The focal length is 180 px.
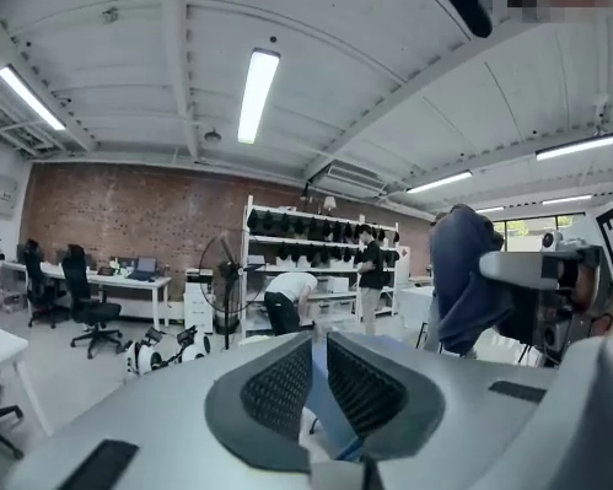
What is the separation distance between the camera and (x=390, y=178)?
123.89 inches

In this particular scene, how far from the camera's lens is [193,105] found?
1717mm

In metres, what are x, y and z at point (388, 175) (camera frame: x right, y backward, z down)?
(1.495, -3.066, -1.287)

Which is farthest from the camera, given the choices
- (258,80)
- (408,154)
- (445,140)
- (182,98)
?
(408,154)

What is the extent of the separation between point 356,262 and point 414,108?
2.45 meters

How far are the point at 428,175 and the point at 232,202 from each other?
11.742 feet

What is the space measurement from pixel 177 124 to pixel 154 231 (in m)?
1.65

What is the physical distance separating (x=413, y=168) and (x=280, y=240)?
2.69m

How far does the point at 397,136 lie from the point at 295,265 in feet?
7.80

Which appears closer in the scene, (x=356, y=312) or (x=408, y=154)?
(x=408, y=154)

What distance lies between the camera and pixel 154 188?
2.51m

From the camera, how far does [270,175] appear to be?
126.64 inches

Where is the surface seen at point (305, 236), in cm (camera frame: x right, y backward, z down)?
(-2.1, -286.8, -13.4)

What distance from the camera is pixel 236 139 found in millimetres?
2502

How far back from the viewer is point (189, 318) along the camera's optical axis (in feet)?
7.48

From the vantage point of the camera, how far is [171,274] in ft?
8.53

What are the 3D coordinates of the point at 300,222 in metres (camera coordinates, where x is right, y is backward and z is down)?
(-0.097, -2.831, -0.341)

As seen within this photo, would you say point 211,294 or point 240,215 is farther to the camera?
point 240,215

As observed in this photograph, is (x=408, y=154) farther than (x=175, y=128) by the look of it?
Yes

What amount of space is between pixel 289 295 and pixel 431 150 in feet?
9.55

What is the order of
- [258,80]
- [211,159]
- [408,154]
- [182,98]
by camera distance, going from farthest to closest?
1. [211,159]
2. [408,154]
3. [182,98]
4. [258,80]

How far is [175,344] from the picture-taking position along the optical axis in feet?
6.41

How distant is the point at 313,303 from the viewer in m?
2.86
